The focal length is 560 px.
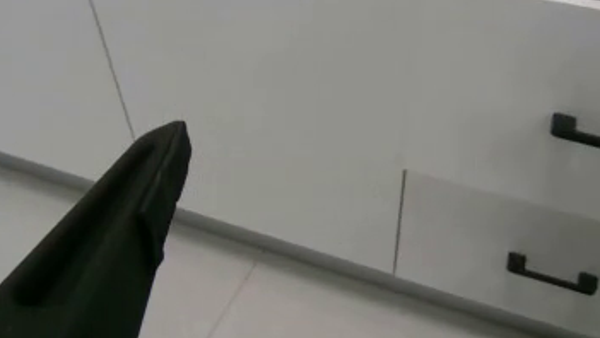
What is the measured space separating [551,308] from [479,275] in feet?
0.308

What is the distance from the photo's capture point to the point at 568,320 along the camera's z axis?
2.120 ft

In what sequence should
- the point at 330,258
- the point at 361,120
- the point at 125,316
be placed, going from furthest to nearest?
the point at 330,258
the point at 361,120
the point at 125,316

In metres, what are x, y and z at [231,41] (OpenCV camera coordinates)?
(-0.071, -0.137, 0.621)

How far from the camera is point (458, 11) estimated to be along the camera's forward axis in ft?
1.518

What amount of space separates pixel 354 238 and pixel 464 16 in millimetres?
344

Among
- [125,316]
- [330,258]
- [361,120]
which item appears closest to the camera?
[125,316]

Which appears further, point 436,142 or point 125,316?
point 436,142

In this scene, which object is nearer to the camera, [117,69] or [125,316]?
[125,316]

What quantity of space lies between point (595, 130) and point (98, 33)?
0.571m

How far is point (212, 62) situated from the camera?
0.652m

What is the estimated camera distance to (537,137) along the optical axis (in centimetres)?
49.6

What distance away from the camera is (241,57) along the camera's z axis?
24.72 inches

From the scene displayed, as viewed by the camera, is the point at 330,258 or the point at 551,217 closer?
the point at 551,217

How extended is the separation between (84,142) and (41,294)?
83.6 centimetres

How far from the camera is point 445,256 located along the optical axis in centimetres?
66.8

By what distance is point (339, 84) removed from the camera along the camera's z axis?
58.6 cm

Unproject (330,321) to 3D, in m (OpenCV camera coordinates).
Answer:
(0.047, 0.222, 0.813)

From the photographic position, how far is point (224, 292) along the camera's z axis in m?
0.869

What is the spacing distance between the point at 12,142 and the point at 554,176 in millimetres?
845

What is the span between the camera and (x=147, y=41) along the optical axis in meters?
0.682

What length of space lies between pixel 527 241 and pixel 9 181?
917 millimetres

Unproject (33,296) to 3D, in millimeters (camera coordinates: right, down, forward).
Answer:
(-39, 19, 88)
